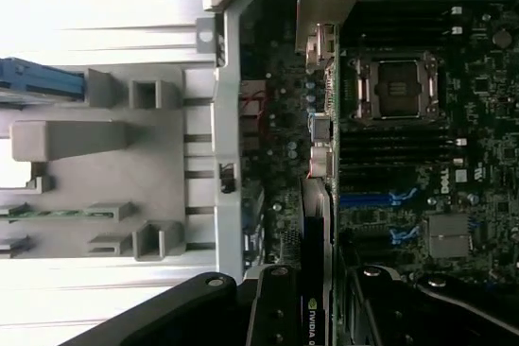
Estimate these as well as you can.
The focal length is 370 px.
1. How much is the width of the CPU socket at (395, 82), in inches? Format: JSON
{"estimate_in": 3.4}
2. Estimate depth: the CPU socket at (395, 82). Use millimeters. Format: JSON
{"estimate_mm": 392}
